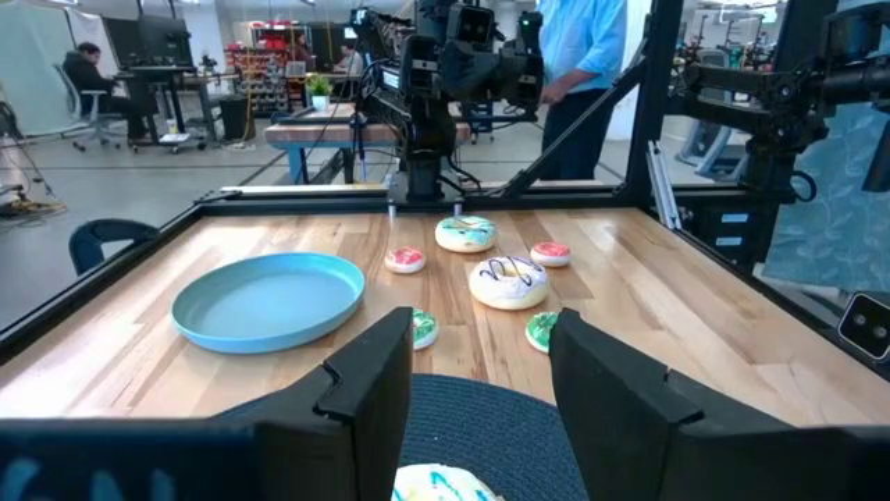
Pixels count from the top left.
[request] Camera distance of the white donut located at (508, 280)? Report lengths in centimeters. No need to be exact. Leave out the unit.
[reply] 46
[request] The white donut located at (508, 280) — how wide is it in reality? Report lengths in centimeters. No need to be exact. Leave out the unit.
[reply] 8
